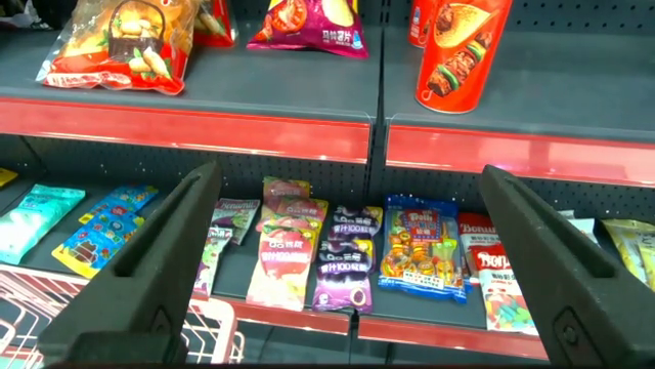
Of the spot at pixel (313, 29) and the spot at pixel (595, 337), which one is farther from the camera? the spot at pixel (313, 29)
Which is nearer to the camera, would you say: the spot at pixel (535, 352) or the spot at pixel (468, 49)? the spot at pixel (468, 49)
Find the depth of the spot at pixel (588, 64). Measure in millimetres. about 415 millimetres
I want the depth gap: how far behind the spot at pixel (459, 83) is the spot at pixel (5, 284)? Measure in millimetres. about 177 millimetres
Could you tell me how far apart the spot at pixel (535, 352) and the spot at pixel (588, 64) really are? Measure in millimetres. about 486 millimetres
